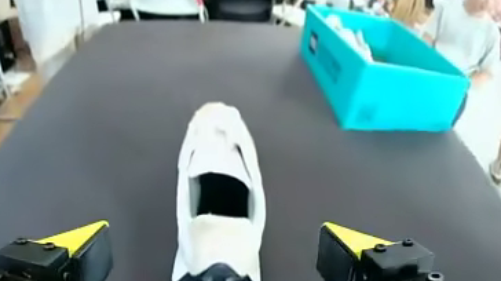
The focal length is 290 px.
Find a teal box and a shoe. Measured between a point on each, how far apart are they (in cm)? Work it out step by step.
Teal box: pixel (409, 90), depth ~ 45.5 cm
Shoe: pixel (222, 266), depth ~ 22.0 cm
Offset in the image plane ~ 40.0 cm
Depth offset = 45.5 - 22.0 = 23.5 cm
Straight-line distance = sqrt(offset in the image plane**2 + depth offset**2) = sqrt(40.0**2 + 23.5**2) = 46.4 cm
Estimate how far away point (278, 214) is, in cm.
36.1
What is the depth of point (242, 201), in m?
0.314
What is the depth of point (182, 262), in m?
0.281
